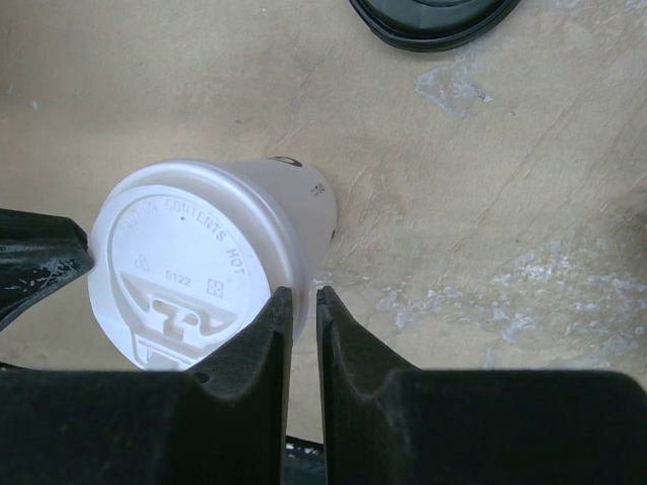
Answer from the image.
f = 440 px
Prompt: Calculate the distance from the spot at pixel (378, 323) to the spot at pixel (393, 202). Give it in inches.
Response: 3.1 inches

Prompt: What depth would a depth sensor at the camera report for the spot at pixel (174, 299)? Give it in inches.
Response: 6.3 inches

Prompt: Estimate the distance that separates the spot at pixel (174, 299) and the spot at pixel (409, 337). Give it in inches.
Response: 6.3 inches

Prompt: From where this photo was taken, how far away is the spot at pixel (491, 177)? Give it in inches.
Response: 9.0 inches

